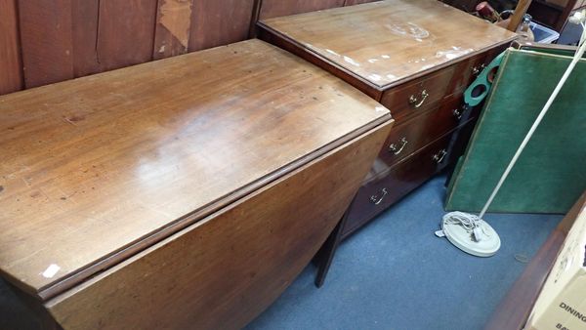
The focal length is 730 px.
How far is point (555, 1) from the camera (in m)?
3.673
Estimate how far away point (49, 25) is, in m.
2.000
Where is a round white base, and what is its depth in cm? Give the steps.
Location: (469, 240)
Endpoints: (441, 228), (499, 247)
Size in pixels = √((499 - 441)² + (247 - 228)²) = 61 px
Physical size ≈ 25.0 cm
Depth = focal length × physical size / size in pixels = 730 × 25.0 / 61 = 299.2 cm
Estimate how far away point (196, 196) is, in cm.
185.6
